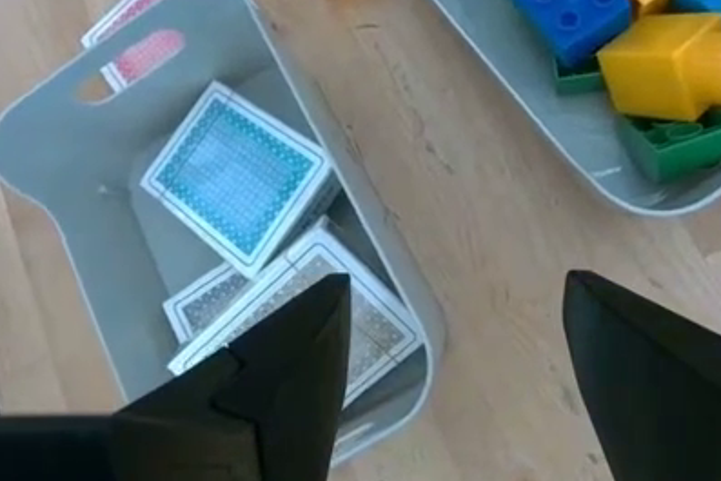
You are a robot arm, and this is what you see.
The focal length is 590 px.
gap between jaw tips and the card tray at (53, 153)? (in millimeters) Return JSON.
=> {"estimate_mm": 245}
